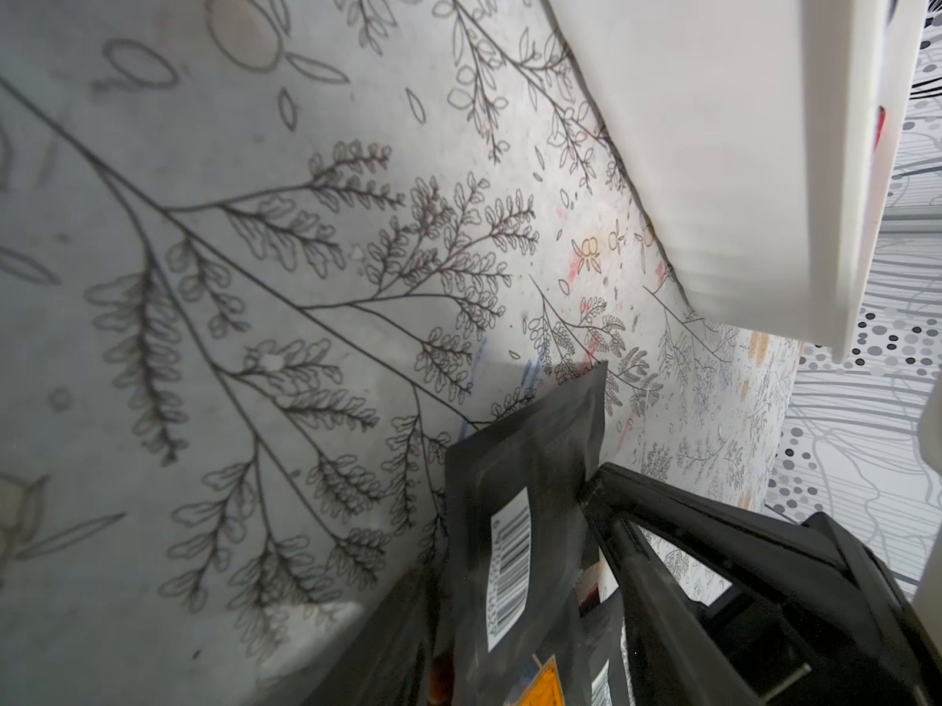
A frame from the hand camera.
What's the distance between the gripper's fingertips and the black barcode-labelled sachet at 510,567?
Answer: 0.013 meters
